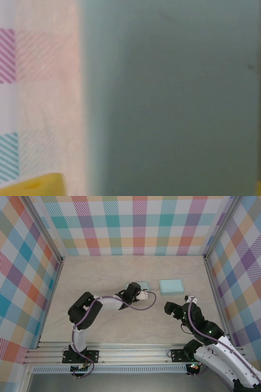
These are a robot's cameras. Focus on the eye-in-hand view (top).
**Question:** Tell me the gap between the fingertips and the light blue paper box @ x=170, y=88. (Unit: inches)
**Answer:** 2.0 inches

